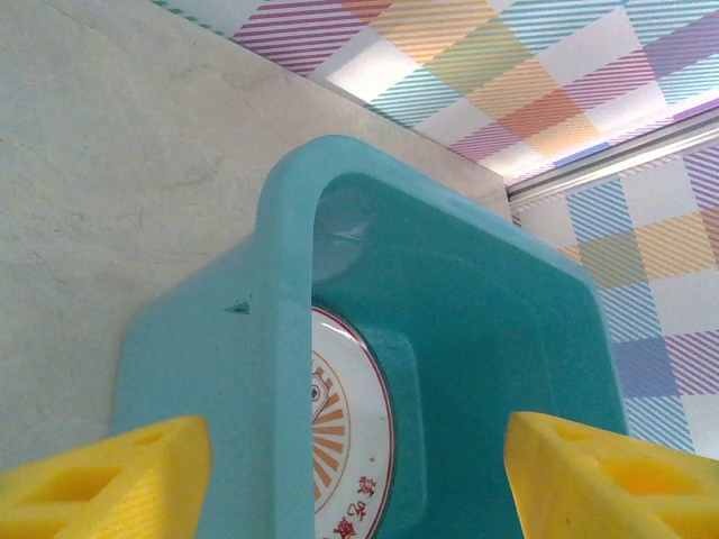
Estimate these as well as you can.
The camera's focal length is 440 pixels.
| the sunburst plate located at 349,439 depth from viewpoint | 31.7 centimetres |
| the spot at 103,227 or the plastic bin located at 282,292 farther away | the spot at 103,227 |
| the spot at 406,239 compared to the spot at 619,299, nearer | the spot at 406,239 |
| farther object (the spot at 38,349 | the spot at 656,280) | the spot at 656,280 |
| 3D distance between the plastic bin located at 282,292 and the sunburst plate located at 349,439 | 22.7 centimetres |
